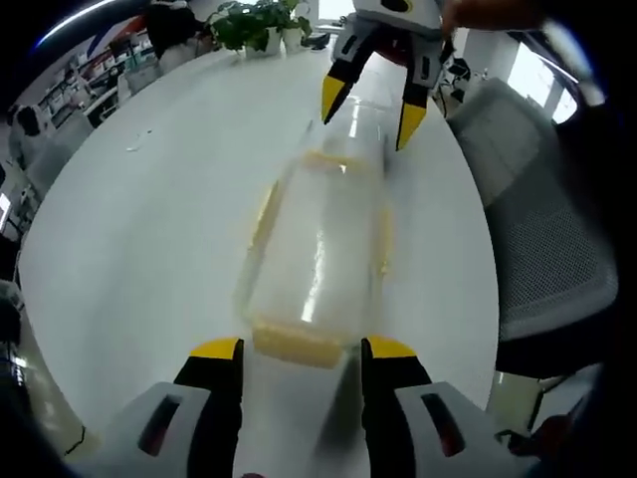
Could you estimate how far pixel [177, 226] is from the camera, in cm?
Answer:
18.9
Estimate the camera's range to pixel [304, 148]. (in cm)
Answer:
24.5
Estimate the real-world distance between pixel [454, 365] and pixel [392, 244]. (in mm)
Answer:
129
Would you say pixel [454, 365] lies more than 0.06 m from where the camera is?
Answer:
yes
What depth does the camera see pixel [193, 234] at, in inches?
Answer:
7.3
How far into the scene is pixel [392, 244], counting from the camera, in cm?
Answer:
18.3
